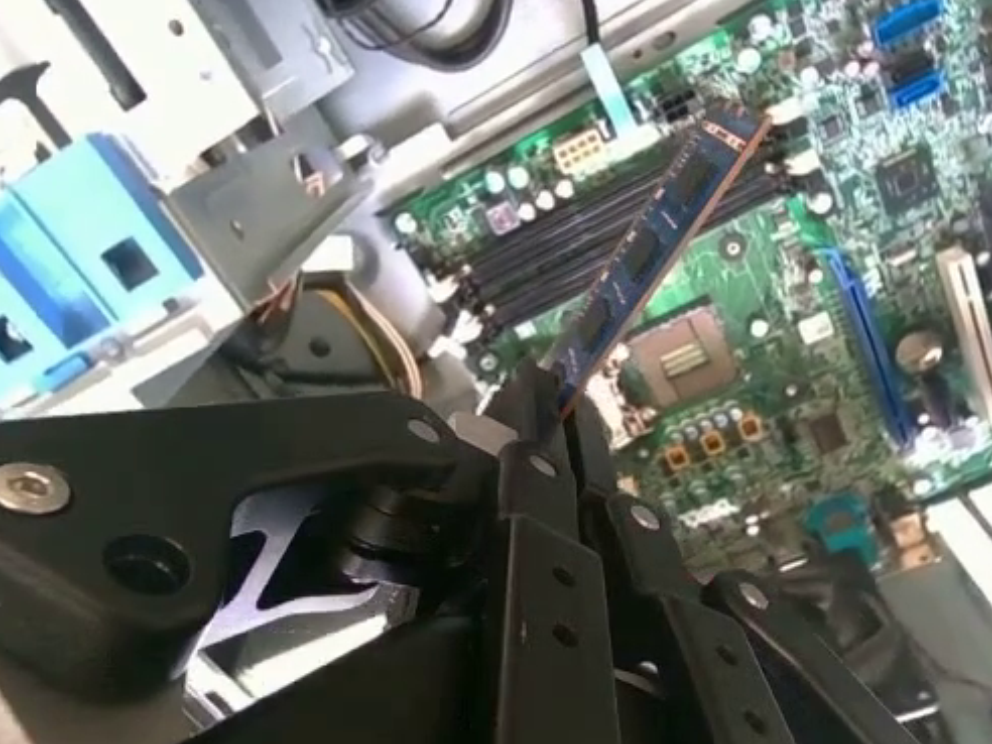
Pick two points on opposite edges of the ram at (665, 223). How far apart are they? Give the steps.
Physical size ≈ 5.8 cm
Endpoints: (559, 376), (745, 111)
Apparent size = √((745 − 559)² + (376 − 111)²) = 324 px
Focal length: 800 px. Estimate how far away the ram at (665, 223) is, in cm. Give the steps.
Distance from the camera = focal length × physical size ÷ apparent size = 800 × 5.8 ÷ 324 = 14.3 cm
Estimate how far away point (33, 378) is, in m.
0.21
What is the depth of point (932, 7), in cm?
28.5
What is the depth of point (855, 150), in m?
0.32
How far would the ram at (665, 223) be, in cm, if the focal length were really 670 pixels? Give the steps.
Distance from the camera = focal length × physical size ÷ apparent size = 670 × 5.8 ÷ 324 = 12.0 cm
